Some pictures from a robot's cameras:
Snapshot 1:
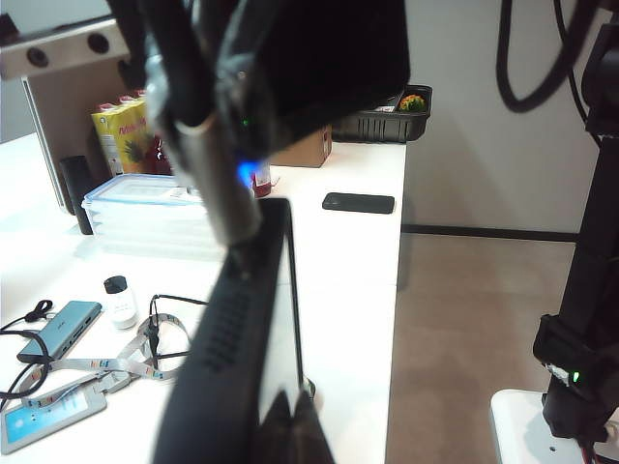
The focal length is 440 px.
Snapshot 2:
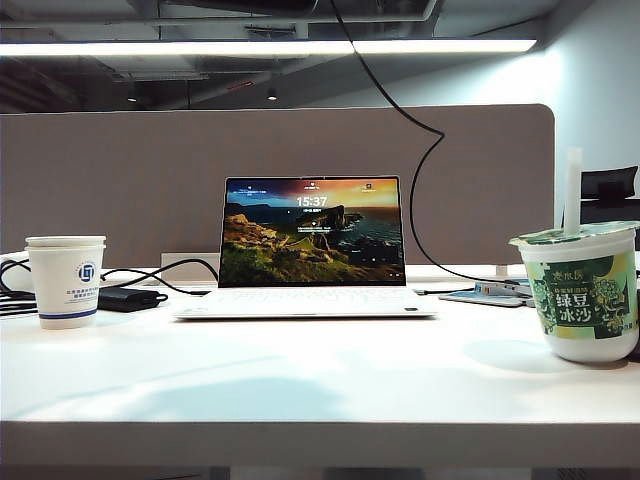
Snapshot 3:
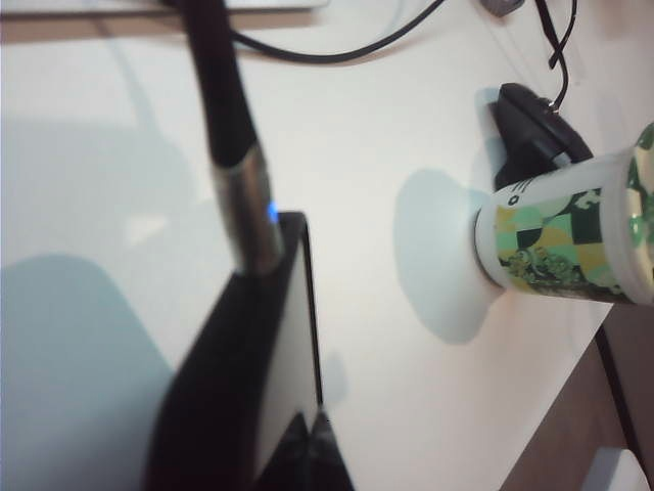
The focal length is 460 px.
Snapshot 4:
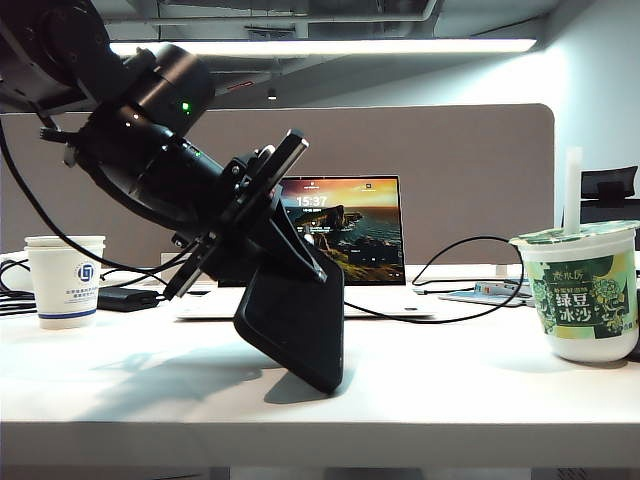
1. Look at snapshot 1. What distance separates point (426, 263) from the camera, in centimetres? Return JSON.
{"answer_cm": 211.9}
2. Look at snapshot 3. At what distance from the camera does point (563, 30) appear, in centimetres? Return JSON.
{"answer_cm": 43.3}
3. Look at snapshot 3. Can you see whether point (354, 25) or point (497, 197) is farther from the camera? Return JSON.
{"answer": "point (497, 197)"}
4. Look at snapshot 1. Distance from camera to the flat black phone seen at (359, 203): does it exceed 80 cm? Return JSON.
{"answer": true}
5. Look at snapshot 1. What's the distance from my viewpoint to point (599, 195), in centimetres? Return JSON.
{"answer_cm": 36.0}
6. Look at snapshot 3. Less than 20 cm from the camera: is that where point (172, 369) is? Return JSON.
{"answer": true}
